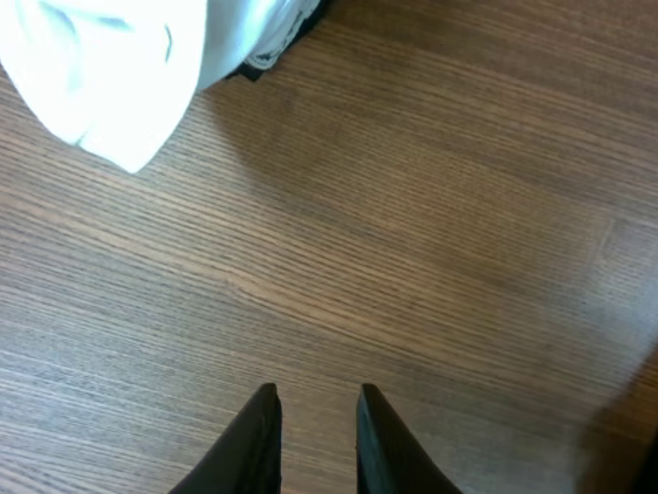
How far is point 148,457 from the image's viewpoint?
8.83 inches

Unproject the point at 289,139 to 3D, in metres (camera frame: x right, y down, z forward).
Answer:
(-0.018, -0.049, 0.202)

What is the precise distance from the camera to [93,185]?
0.20 metres

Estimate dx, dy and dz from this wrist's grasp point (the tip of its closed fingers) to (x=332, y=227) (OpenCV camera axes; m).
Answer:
(0.004, -0.043, 0.114)

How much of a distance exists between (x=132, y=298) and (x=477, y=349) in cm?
17.0

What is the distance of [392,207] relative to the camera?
209mm

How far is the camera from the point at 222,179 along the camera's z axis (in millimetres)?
204

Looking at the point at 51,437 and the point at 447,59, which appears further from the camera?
the point at 51,437

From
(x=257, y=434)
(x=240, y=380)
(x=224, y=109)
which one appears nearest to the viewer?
(x=257, y=434)

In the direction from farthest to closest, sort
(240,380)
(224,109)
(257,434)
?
1. (240,380)
2. (224,109)
3. (257,434)

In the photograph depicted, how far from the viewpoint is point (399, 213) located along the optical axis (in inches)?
8.25

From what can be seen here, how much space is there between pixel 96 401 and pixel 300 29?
0.663 feet

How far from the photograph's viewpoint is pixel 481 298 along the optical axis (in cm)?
21.8

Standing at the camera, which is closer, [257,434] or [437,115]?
[257,434]

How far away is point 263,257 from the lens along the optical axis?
0.690ft

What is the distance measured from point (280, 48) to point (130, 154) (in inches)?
3.31

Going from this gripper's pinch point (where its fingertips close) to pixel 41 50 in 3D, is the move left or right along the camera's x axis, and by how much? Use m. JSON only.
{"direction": "left", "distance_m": 0.059}

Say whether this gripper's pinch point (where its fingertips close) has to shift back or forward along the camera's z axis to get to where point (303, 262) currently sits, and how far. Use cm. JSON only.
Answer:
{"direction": "forward", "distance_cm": 11.6}

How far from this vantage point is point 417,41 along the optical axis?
0.20 meters

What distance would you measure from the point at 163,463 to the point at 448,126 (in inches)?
8.56

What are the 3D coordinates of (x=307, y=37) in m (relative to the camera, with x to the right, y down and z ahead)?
(-0.009, -0.092, 0.196)

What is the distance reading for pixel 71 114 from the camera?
0.318 ft

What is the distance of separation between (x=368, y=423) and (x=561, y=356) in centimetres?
18.3

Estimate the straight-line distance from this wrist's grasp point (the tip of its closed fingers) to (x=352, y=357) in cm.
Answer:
12.7

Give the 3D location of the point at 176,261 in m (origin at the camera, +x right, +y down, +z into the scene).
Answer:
(-0.072, 0.007, 0.209)

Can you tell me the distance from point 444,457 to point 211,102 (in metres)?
0.21
